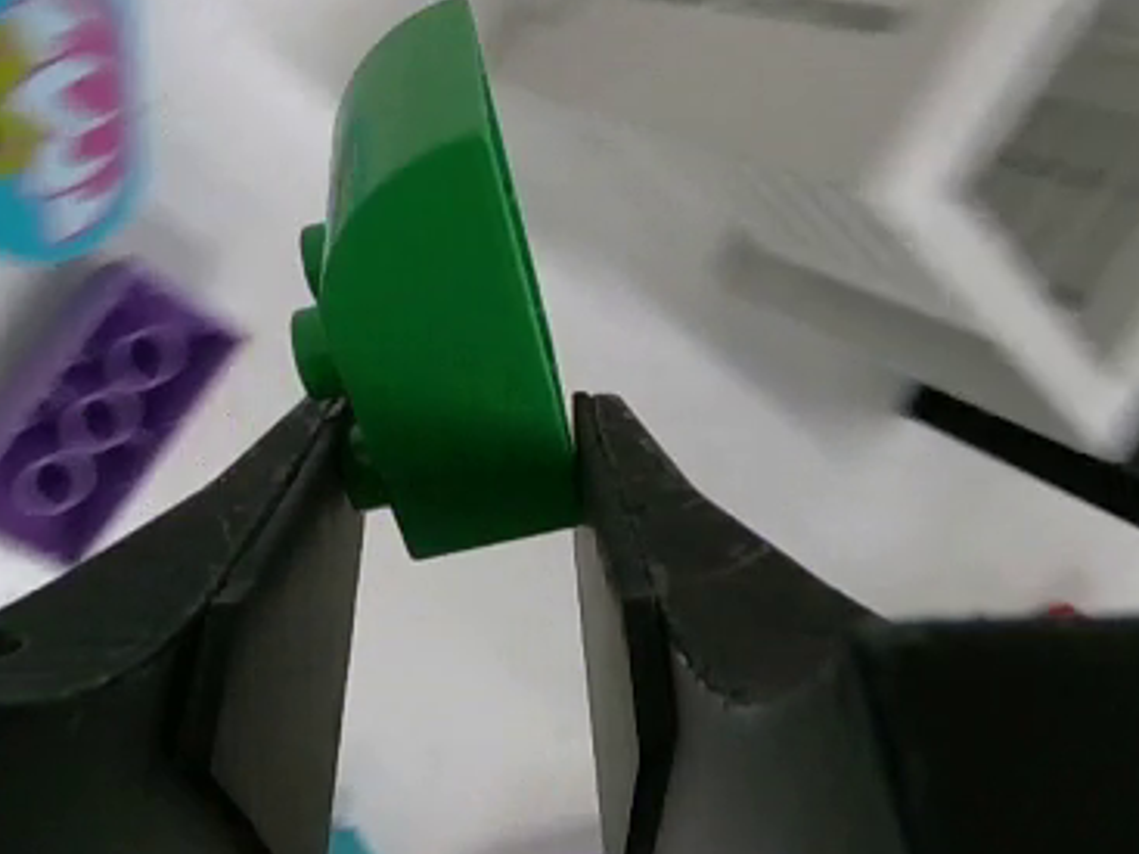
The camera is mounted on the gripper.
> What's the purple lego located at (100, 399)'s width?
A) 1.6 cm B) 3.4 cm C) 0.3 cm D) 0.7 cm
B)
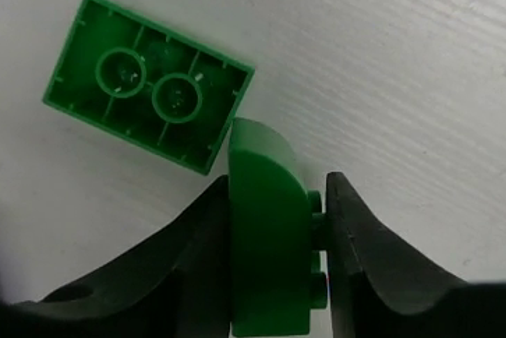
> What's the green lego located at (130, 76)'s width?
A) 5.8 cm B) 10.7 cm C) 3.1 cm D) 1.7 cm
C)
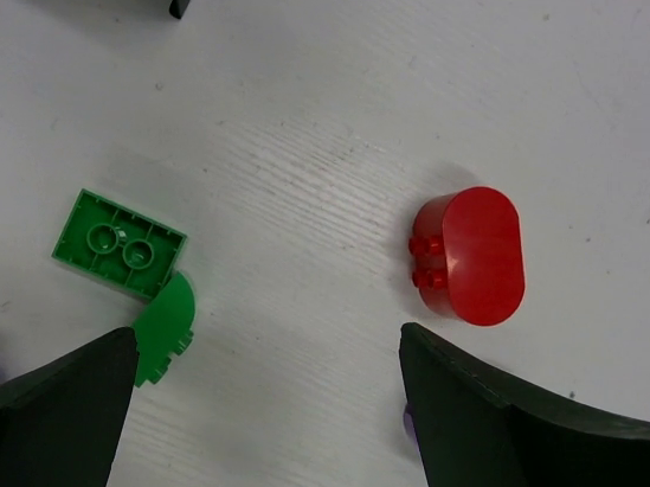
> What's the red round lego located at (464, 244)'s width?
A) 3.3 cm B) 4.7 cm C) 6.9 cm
B)
